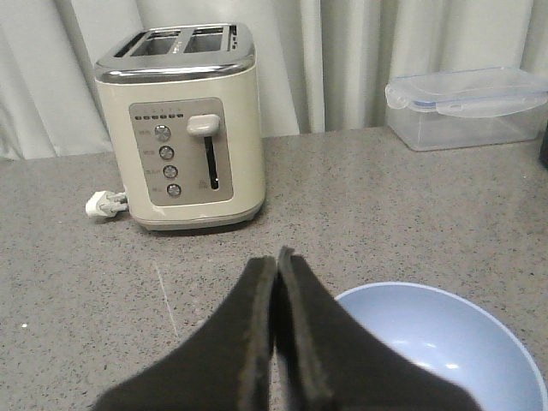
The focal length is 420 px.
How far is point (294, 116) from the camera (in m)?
0.66
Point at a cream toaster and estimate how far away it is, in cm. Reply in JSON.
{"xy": [184, 124], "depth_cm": 38.2}
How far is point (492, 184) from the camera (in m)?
0.51
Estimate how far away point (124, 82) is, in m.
0.37
